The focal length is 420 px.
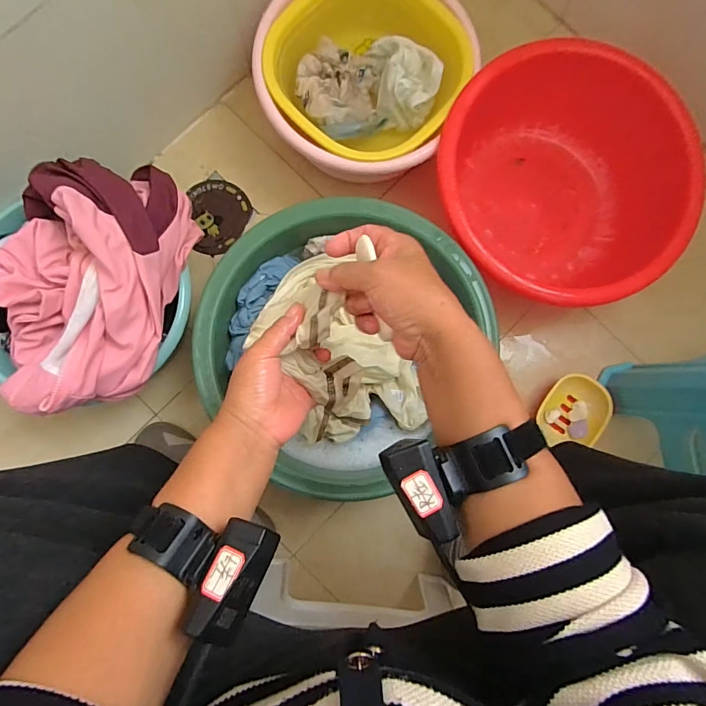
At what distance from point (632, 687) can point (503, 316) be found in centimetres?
54.5

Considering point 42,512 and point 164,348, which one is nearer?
point 42,512

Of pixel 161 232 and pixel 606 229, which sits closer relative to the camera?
pixel 161 232

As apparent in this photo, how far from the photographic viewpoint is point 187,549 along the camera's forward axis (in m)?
0.259

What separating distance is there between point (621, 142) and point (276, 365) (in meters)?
0.650

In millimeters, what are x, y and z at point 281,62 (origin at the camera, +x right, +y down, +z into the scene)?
(-102, -407, 609)

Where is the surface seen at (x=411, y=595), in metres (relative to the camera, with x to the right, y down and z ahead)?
(0.086, 0.360, 0.596)

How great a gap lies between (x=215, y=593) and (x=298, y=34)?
69.2cm

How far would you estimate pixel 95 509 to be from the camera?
34.5 centimetres

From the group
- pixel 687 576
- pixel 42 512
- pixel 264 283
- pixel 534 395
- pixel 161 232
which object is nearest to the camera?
pixel 687 576

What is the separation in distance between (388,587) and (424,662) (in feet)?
1.048

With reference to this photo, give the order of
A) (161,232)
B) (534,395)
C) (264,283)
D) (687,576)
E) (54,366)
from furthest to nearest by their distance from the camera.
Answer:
(534,395) → (264,283) → (161,232) → (54,366) → (687,576)

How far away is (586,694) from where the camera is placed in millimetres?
200

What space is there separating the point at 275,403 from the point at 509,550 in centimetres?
20.2

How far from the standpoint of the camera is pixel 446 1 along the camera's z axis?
0.605 m

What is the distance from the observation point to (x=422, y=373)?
1.018ft

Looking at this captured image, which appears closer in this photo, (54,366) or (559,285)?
(54,366)

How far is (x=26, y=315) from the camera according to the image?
46.6 cm

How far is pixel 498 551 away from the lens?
0.251 meters

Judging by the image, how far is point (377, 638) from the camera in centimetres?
29.6

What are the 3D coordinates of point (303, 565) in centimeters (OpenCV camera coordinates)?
(-7.5, 32.2, 60.9)

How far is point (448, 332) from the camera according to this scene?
0.925 ft

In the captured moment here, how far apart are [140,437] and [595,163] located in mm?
855
